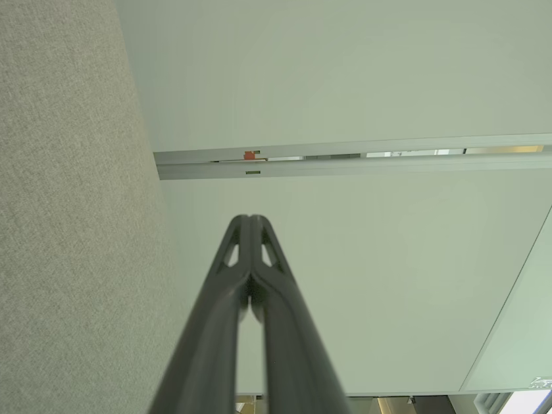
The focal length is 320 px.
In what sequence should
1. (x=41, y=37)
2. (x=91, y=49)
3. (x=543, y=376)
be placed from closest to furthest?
(x=41, y=37) → (x=91, y=49) → (x=543, y=376)

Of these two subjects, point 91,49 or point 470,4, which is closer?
point 91,49

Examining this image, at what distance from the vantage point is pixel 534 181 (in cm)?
77.7

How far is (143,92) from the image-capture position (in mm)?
652

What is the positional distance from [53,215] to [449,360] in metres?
1.255

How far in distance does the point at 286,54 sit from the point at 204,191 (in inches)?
14.04

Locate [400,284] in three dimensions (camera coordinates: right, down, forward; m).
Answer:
(0.345, 0.217, 0.939)

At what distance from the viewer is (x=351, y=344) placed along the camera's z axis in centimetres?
107.8

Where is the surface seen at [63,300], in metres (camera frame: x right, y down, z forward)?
(-0.148, 0.065, 0.207)

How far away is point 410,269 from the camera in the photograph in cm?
91.0

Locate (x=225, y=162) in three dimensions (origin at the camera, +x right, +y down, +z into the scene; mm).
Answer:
(-118, -104, 749)

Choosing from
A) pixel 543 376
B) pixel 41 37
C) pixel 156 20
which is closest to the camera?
pixel 41 37

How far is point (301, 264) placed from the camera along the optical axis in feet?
2.976

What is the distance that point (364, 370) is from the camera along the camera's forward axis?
1142 millimetres

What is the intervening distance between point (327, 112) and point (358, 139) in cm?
9.3

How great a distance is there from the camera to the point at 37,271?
184mm

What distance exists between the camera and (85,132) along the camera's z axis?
0.242 m

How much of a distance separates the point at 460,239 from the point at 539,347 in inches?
21.70

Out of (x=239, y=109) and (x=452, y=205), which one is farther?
(x=452, y=205)

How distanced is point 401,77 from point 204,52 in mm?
393

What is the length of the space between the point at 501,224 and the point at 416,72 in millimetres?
447

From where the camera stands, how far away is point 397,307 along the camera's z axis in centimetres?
98.2

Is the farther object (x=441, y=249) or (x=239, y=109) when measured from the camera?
(x=441, y=249)
